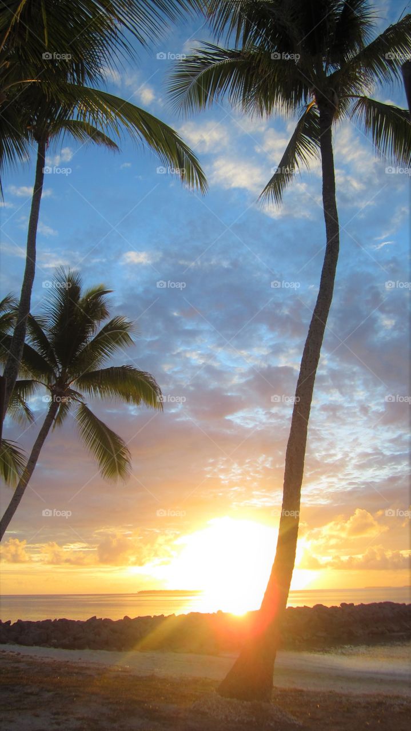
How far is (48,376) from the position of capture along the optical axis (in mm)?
15219

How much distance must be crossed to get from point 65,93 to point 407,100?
242 inches

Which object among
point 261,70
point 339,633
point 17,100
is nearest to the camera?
point 17,100

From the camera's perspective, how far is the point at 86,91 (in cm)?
694

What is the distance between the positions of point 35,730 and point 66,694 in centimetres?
167

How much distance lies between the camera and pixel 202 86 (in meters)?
10.1

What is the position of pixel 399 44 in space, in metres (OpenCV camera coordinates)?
(3.38, -5.58, 8.98)

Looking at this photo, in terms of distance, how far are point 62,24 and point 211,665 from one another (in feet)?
35.0

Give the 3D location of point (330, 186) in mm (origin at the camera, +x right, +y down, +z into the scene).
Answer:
(2168, -3104, 8945)

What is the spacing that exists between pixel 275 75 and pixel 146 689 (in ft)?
33.7

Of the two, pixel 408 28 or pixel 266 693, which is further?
pixel 408 28

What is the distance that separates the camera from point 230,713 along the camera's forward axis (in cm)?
586

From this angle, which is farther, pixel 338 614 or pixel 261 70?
pixel 338 614

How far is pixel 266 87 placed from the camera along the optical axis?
9.89 m

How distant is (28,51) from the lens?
5.61 meters

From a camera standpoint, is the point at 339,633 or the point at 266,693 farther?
the point at 339,633

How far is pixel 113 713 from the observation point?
5.55m

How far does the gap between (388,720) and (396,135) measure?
9588 millimetres

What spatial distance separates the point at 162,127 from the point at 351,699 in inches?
347

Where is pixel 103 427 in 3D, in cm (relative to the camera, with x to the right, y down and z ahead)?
(-311, 188, 1567)

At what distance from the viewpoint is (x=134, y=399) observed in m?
16.3

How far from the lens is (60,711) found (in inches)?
216

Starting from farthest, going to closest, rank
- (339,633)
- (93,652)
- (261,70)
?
1. (339,633)
2. (93,652)
3. (261,70)
